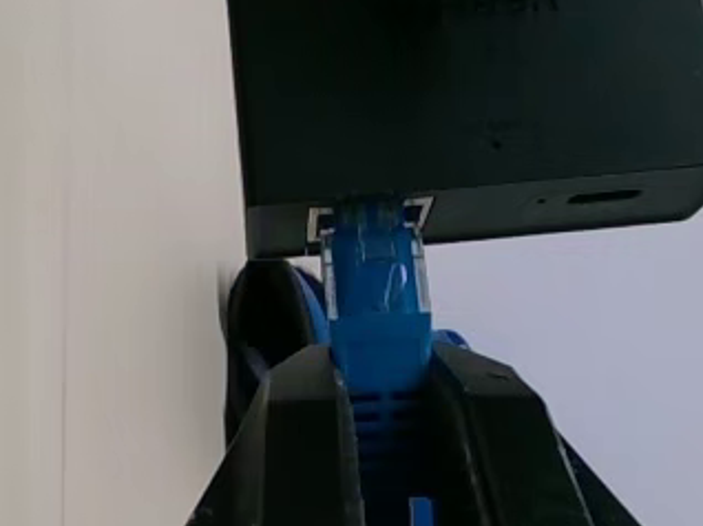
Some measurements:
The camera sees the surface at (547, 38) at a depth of 106 mm.
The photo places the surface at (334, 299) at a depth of 100 mm.
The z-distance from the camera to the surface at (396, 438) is 93 mm.
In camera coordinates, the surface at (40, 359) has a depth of 276 mm.
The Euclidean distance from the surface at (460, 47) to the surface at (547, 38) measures 10 mm.
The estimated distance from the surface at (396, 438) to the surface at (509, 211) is 35 mm.
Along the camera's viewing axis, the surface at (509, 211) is 112 mm out.
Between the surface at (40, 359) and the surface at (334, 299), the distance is 204 mm.
